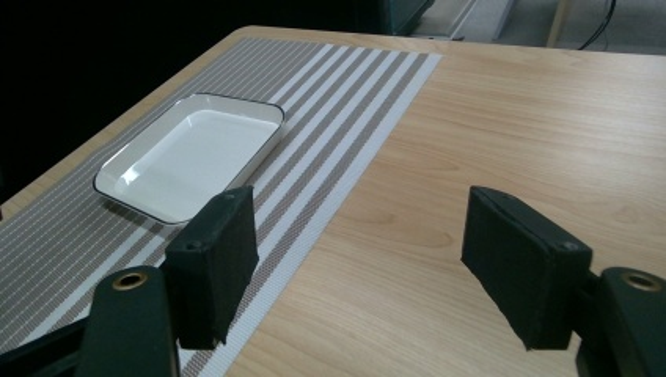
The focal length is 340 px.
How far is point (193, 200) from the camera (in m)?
0.295
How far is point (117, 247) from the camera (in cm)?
27.9
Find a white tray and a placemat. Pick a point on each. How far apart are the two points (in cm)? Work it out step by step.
White tray: at (192, 157), depth ≈ 33.6 cm
Placemat: at (343, 88), depth ≈ 36.2 cm
Difference across the image ≈ 16.7 cm
Depth difference = 36.2 − 33.6 = 2.6 cm
Total distance = √(difference across the image² + depth difference²) = √(16.7² + 2.6²) = 16.9 cm
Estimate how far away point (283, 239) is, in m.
0.250
